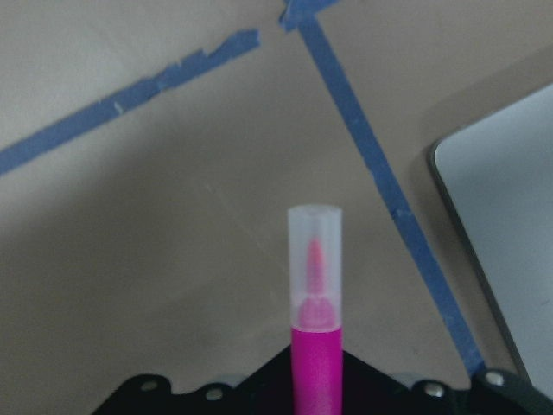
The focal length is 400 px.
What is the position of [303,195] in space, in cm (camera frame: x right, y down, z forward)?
(1.2, -0.6, 18.5)

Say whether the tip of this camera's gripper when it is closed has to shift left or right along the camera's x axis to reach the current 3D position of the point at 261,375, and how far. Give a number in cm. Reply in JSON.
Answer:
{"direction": "left", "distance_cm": 1.7}

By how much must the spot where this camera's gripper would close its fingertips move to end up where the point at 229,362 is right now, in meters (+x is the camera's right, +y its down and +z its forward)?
(-0.036, 0.017, 0.034)

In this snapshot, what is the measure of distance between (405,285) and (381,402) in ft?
0.32

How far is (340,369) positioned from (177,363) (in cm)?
10.3

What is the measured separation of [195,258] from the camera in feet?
0.61

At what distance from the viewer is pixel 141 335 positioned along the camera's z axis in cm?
18.9

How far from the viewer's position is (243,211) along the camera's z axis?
18.5 centimetres

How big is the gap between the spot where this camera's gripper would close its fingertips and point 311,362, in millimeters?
44

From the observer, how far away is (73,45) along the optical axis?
6.70 inches

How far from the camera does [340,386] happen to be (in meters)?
0.11

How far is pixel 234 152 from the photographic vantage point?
0.593 feet

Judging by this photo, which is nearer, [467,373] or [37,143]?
[37,143]

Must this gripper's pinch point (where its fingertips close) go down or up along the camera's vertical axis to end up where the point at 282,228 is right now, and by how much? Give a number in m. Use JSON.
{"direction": "up", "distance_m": 0.048}

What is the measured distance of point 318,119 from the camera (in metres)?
0.18

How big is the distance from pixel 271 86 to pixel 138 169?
0.07 metres

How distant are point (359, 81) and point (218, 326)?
0.430ft

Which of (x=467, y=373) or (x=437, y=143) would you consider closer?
(x=437, y=143)

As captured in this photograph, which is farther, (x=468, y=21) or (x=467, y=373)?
(x=467, y=373)

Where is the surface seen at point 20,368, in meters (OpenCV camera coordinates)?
(-0.121, 0.075, 0.187)

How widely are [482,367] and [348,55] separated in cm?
16.7

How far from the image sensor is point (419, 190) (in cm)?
18.9

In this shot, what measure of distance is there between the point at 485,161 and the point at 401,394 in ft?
0.39

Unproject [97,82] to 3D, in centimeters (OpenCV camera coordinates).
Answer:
(-7.8, -5.5, 17.3)

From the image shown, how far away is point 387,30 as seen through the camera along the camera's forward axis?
0.18 m
